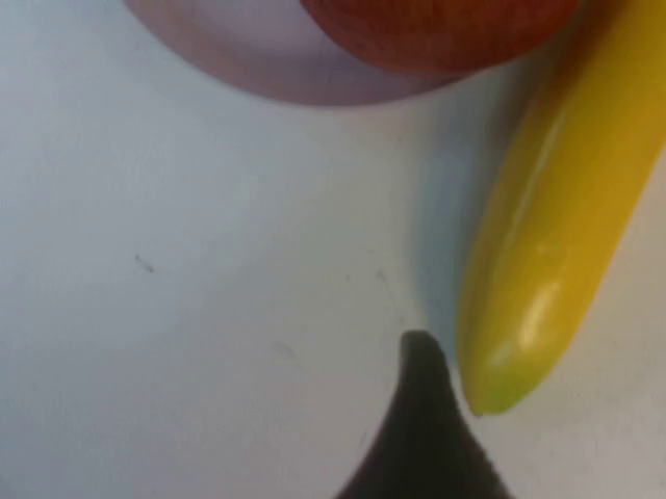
- What depth would a depth sensor at the camera report for pixel (52,428)?
- About 23.2 cm.
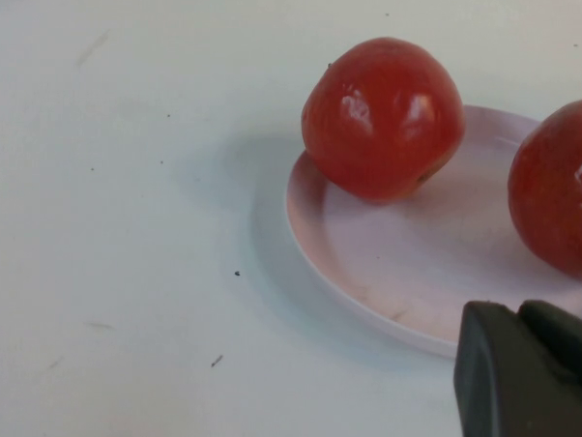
- What depth would a depth sensor at the camera report for the apple at pixel (383,117)?
- About 27.5 cm.
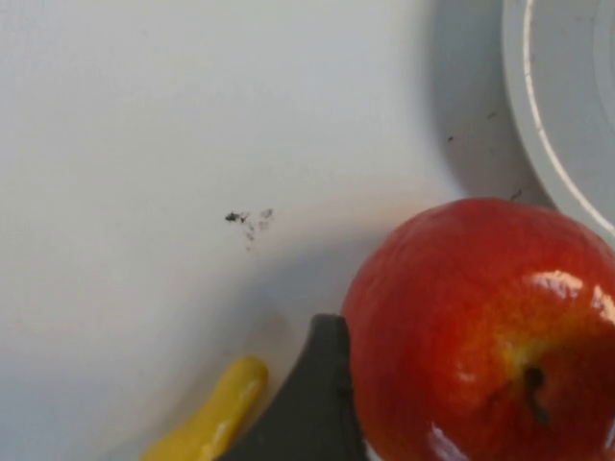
- What depth would a depth sensor at the camera report for pixel (43,413)?
- About 20.9 cm.
